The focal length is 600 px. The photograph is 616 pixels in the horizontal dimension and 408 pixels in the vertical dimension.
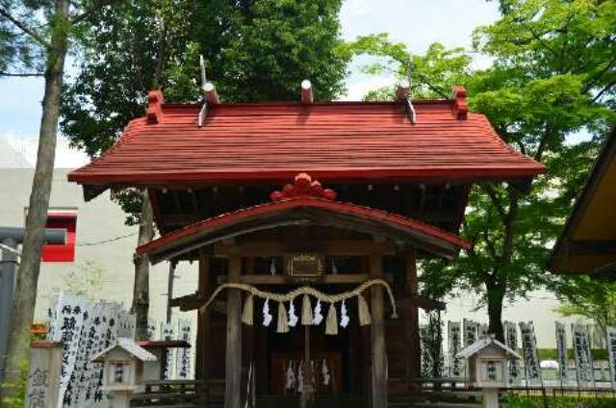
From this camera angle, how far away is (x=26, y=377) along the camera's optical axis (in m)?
8.50

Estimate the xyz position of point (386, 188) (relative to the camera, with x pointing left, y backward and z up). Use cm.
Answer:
(-142, -1086, 29)

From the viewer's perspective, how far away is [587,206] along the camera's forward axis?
8219 millimetres

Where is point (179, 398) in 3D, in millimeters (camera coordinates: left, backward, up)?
(2057, -9609, -3120)

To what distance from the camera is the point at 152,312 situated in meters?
30.5

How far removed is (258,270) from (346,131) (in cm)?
339

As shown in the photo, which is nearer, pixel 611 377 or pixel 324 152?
pixel 324 152

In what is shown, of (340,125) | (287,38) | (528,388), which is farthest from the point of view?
(287,38)

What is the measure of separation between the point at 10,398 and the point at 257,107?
767cm

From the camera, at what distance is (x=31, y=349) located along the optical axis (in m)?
9.17

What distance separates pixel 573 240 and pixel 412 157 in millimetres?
2909

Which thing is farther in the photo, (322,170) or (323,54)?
(323,54)

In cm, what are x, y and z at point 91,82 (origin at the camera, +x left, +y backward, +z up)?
(735, -2041, 414)

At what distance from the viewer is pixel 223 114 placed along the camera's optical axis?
13.1m

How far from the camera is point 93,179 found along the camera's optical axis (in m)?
9.84

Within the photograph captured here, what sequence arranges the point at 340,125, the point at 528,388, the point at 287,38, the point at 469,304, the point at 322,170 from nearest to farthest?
the point at 322,170 < the point at 340,125 < the point at 528,388 < the point at 287,38 < the point at 469,304

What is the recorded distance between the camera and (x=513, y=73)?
1595 centimetres

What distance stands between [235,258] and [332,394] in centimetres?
431

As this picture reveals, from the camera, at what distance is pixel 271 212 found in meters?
8.30

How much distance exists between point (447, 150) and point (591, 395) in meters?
13.1

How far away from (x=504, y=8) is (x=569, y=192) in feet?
20.2

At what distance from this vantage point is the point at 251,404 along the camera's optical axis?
10273 mm

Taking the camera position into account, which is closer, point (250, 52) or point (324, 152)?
point (324, 152)
